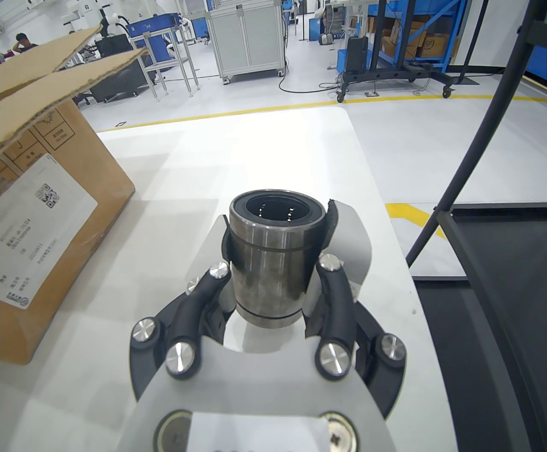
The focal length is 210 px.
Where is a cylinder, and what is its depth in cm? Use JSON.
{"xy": [278, 228], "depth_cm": 9.0}
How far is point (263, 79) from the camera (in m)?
2.638
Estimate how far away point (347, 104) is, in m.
1.817
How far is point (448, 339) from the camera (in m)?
0.532
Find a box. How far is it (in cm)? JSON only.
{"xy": [433, 47], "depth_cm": 202.6}
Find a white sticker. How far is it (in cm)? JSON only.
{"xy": [44, 209], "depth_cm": 18.3}
